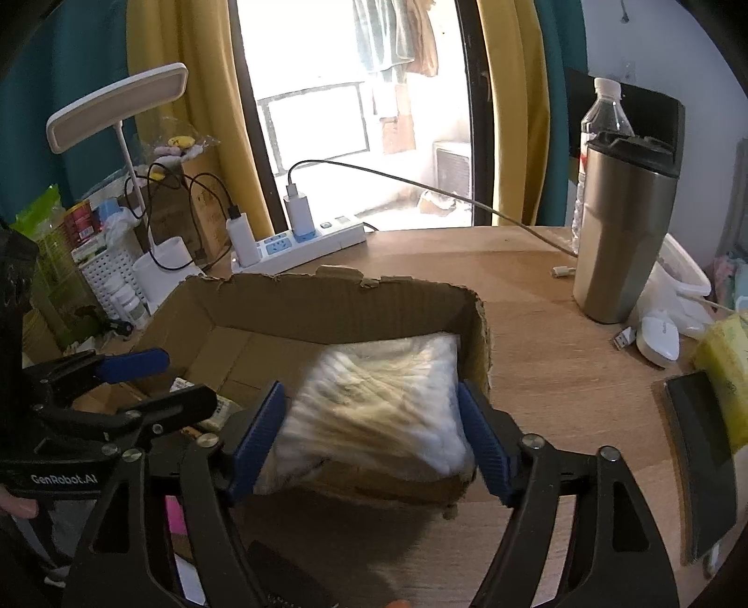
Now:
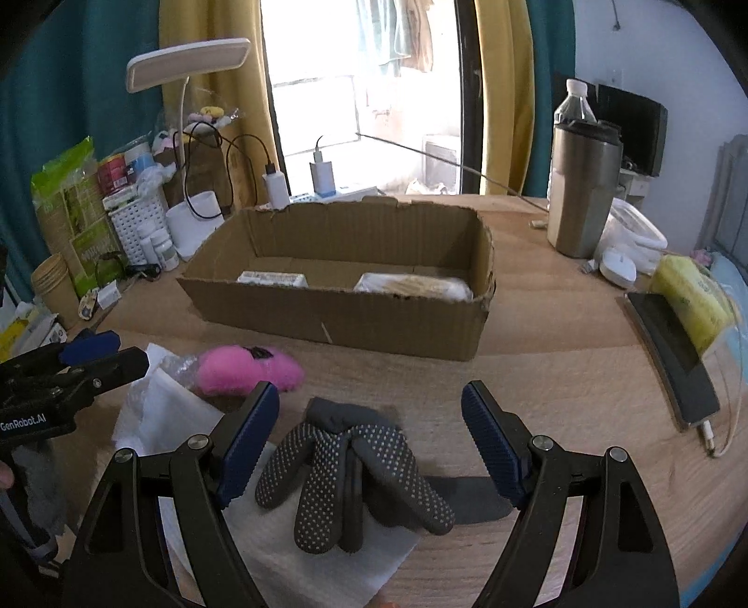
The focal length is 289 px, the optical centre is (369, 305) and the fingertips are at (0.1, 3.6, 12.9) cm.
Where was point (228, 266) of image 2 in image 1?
[180, 345]
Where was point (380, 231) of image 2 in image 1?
[346, 310]
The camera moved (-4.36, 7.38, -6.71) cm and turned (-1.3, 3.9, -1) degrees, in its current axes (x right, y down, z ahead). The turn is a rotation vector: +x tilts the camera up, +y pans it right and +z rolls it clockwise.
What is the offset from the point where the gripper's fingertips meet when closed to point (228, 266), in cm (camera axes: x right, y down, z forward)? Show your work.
Match in image 1: (180, 345)
Lens distortion: too large to triangulate
Depth by eye ≈ 29.1 cm
Right of the camera ≈ -15.6 cm
Down from the camera ≈ -4.3 cm
Offset = (right, down, depth) − fingertips = (-15.6, -4.3, 29.1) − (0.1, 3.6, 12.9) = (-15.7, -7.9, 16.2) cm
Between the fingers? no
